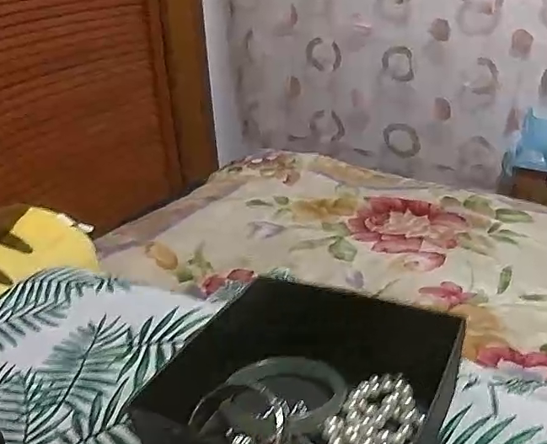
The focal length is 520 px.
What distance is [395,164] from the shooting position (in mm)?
2154

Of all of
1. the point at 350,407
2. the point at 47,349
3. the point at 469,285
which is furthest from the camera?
the point at 469,285

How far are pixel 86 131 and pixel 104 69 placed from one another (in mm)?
163

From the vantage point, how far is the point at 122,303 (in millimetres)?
405

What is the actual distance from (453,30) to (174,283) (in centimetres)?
151.3

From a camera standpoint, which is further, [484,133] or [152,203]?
[484,133]

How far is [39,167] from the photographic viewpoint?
1.048 m

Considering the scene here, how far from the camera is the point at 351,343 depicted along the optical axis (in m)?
0.292

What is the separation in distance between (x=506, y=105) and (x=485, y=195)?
0.766m

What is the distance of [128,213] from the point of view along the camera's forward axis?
132.2 centimetres

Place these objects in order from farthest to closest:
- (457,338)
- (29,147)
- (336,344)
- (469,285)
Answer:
(29,147) → (469,285) → (336,344) → (457,338)

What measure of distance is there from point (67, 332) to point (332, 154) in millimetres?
1983

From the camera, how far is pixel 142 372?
32.7cm

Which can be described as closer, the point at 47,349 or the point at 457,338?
the point at 457,338

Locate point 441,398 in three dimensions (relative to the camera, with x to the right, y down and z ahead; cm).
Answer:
(7.4, 7.5, 21.1)

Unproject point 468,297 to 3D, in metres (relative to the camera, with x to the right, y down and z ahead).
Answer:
(0.346, 0.125, 0.874)

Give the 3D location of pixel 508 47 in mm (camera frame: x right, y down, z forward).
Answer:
(863, -708, 1762)

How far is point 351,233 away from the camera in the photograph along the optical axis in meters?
1.145

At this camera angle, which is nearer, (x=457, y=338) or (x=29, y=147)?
(x=457, y=338)

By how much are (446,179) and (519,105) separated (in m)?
0.444

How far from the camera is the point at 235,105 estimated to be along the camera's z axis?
2.424 m

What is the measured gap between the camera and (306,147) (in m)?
2.326

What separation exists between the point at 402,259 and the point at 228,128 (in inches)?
64.12
